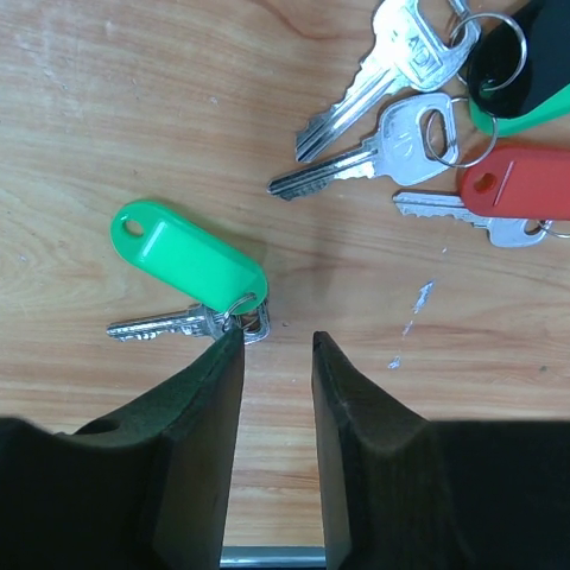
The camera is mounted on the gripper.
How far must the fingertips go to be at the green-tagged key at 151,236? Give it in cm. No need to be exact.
About 5 centimetres.

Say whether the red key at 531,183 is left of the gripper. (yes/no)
No.

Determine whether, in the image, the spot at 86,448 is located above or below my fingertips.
Below.

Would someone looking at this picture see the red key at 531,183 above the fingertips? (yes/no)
Yes.

